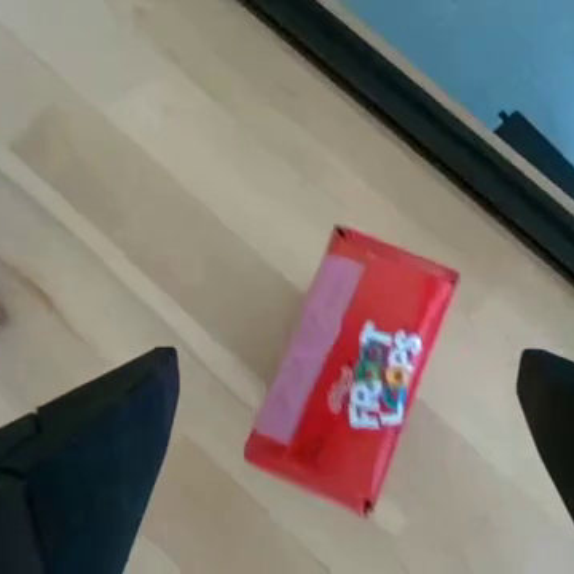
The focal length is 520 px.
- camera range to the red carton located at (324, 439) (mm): 142
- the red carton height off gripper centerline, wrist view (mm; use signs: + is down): 34
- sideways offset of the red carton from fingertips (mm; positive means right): -5
